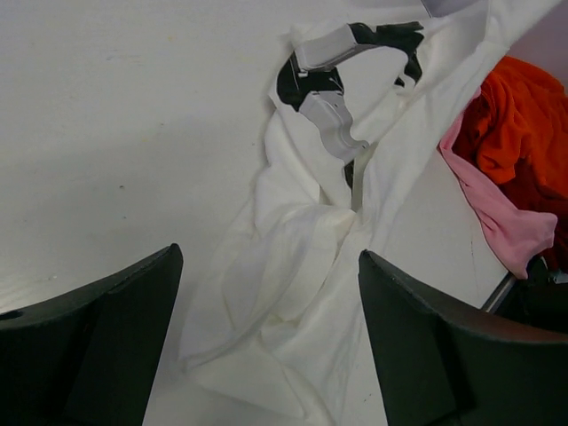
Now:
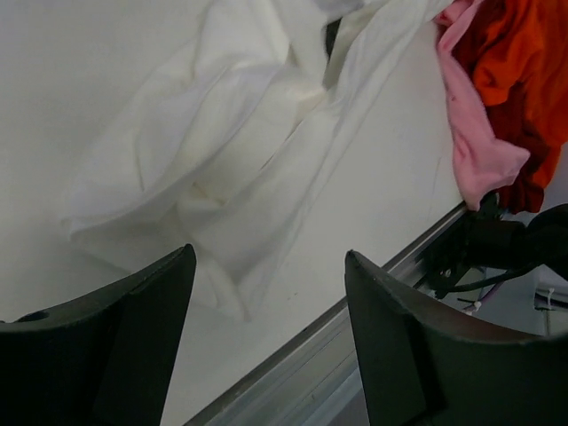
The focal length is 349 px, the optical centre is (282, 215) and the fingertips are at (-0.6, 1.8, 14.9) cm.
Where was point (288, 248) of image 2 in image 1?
[355, 349]
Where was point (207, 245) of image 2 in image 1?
[288, 362]
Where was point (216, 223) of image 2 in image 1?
[293, 342]
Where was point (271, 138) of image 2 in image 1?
[323, 262]
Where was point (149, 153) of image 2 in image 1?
[235, 297]
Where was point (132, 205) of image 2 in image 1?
[229, 341]
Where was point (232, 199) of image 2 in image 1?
[303, 319]
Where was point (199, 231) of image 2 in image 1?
[281, 351]
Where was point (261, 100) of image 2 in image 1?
[311, 238]
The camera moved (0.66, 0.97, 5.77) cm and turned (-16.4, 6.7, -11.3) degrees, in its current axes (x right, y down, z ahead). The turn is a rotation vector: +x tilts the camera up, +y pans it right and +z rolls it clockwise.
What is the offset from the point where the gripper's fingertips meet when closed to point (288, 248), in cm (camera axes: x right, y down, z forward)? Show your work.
Same point in image 1: (355, 349)
Lens distortion: small
Corrected for the turn = (355, 349) rotated by (16.4, -6.7, 11.3) degrees = (294, 249)
Parallax in x = 294 - 288 = 6 px, too small to triangulate
Depth ≈ 27.2 cm
Right of the camera = (x - centre x) * depth / focal length = (288 - 282) * 27.2 / 349 = 0.5 cm
Down from the camera = (y - centre y) * depth / focal length = (248 - 215) * 27.2 / 349 = 2.6 cm
From the fingertips = (right, down, depth) - fingertips = (0.5, 2.6, 27.2) - (-0.6, 1.8, 14.9) = (1.1, 0.8, 12.3) cm
If I closed now, would that point be between the fingertips? no
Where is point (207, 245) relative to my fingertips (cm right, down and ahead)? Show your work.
Same point in image 1: (288, 362)
Lens distortion: small
Corrected for the turn = (288, 362) rotated by (16.4, -6.7, 11.3) degrees = (230, 250)
Parallax in x = 230 - 207 = 23 px
Pixels from centre = 230 - 282 = -52 px
Depth = (focal length * move right - pixels from centre * move ahead) / parallax = (349 * 0.66 - (-52) * 5.77) / 23 = (230.34 - (-300.04)) / 23 = 530.38 / 23 = 23.1 cm
Right of the camera = (x - centre x) * depth / focal length = (207 - 282) * 23.1 / 349 = -5.0 cm
Down from the camera = (y - centre y) * depth / focal length = (245 - 215) * 23.1 / 349 = 2.0 cm
From the fingertips = (right, down, depth) - fingertips = (-5.0, 2.0, 23.1) - (-0.6, 1.8, 14.9) = (-4.4, 0.2, 8.2) cm
If I closed now, would that point be between the fingertips? no
